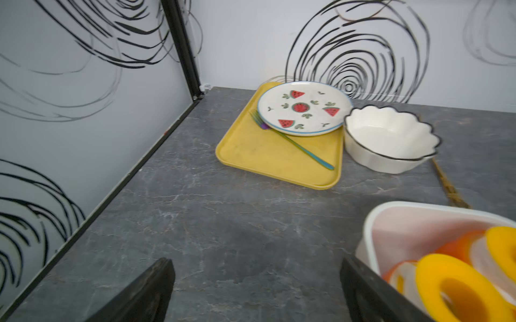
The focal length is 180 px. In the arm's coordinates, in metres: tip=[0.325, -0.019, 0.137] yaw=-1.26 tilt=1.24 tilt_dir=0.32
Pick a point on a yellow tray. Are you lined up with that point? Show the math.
Yellow tray: pixel (253, 149)
Spot straight below the gripper: (259, 308)
Gap right in the picture ≈ -0.008 m
Gap up in the picture ≈ 0.231 m
Picture right, in the arm's axes = (cos(yaw), sin(yaw)) = (cos(-1.26), sin(-1.26)) = (0.306, -0.952)
Picture up, in the arm's axes = (-sin(yaw), cos(yaw)) = (0.952, 0.306)
Move = gap right × picture right + gap up × picture up = -0.008 × (0.306, -0.952) + 0.231 × (0.952, 0.306) = (0.217, 0.078) m
Target = tip + move = (0.325, -0.019) + (0.217, 0.078) = (0.542, 0.059) m
Distance to move = √(0.217² + 0.078²) = 0.231 m
Lined up (within 0.02 m)? 0.231 ≥ 0.02, so no
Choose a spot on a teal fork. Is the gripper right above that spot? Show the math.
Teal fork: pixel (255, 115)
Spot straight below the gripper: (259, 308)
Gap right in the picture ≈ -0.003 m
Gap up in the picture ≈ 0.328 m
Picture right, in the arm's axes = (cos(yaw), sin(yaw)) = (cos(-1.26), sin(-1.26)) = (0.306, -0.952)
Picture up, in the arm's axes = (-sin(yaw), cos(yaw)) = (0.952, 0.306)
Move = gap right × picture right + gap up × picture up = -0.003 × (0.306, -0.952) + 0.328 × (0.952, 0.306) = (0.311, 0.103) m
Target = tip + move = (0.325, -0.019) + (0.311, 0.103) = (0.636, 0.084) m
Distance to move = √(0.311² + 0.103²) = 0.328 m
Lined up (within 0.02 m)? 0.328 ≥ 0.02, so no
